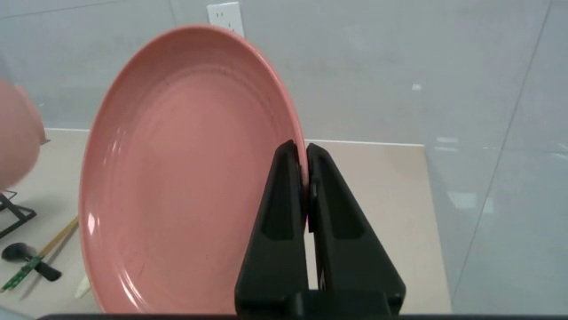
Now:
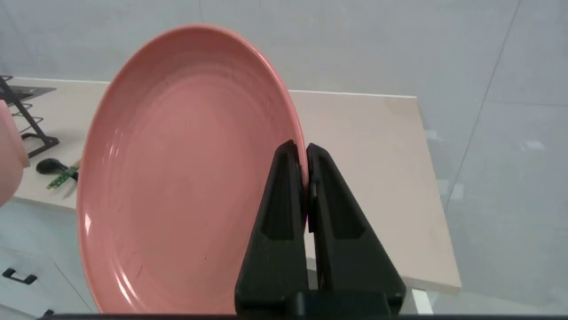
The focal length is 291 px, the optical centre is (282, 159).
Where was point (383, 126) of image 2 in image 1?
[382, 193]
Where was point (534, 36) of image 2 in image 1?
[560, 79]
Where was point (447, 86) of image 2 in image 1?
[458, 134]
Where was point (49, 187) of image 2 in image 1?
[3, 289]
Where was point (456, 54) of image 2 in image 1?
[466, 100]
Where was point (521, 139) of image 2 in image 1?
[551, 190]
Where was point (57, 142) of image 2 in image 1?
[33, 215]
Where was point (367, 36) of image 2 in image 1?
[363, 82]
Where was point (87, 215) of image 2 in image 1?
moved
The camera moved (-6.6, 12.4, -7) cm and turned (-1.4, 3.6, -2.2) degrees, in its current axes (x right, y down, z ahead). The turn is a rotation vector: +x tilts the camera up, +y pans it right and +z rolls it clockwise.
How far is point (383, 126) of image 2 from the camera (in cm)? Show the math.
Same point in image 1: (382, 193)
Lens distortion: small
Without the rotation = (382, 193) rotated by (1.4, -3.6, 2.2) degrees = (361, 189)
Parallax in y = 189 − 126 = 63 px
Pixels from centre = 189 − 159 = 30 px
Depth = (focal length × move down − pixels from centre × move ahead) ÷ parallax = (291 × 12.4 − 30 × (-7)) ÷ 63 = (3608.4 − (-210)) ÷ 63 = 3818.4 ÷ 63 = 60.6 cm
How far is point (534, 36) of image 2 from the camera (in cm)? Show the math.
Same point in image 1: (560, 79)
Lens distortion: small
Without the rotation = (560, 79) rotated by (1.4, -3.6, 2.2) degrees = (531, 86)
Parallax in y = 86 − 36 = 50 px
Pixels from centre = 86 − 159 = -73 px
Depth = (focal length × move down − pixels from centre × move ahead) ÷ parallax = (291 × 12.4 − (-73) × (-7)) ÷ 50 = (3608.4 − 511) ÷ 50 = 3097.4 ÷ 50 = 61.9 cm
